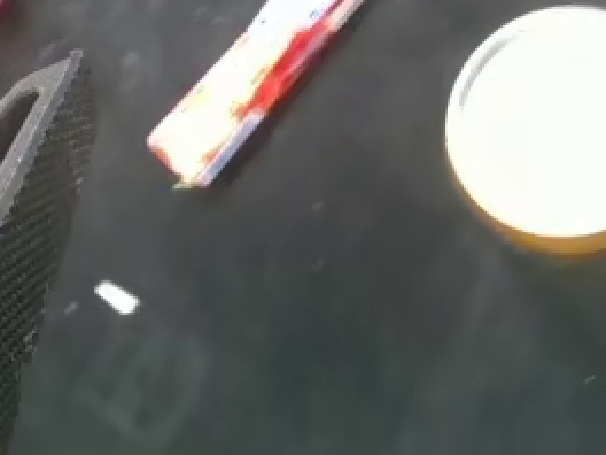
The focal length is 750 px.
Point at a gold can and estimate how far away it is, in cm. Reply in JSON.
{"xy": [563, 132], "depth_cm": 19.1}
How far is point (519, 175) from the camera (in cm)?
19.2
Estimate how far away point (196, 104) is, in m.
0.311
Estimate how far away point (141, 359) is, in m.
0.314
